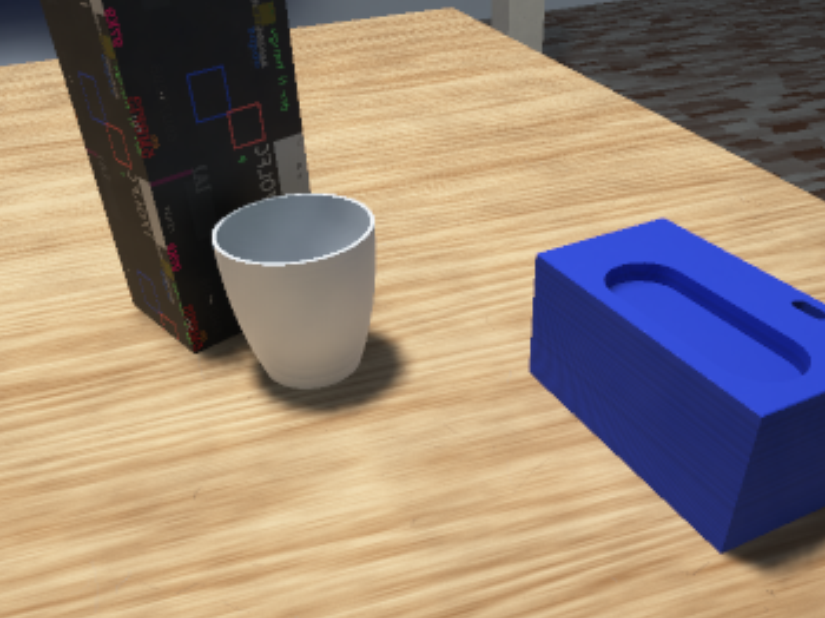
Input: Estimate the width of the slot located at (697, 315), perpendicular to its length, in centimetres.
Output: 3.8
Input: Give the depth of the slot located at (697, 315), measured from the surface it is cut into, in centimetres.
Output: 1.0
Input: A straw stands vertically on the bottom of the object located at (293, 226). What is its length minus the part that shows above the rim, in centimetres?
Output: 8.2
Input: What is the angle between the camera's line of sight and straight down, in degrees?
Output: 59
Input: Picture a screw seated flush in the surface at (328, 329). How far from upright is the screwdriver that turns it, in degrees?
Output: 81
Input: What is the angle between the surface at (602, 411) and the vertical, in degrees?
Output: 0
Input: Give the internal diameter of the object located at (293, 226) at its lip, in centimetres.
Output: 8.0
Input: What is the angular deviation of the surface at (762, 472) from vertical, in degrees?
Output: 0
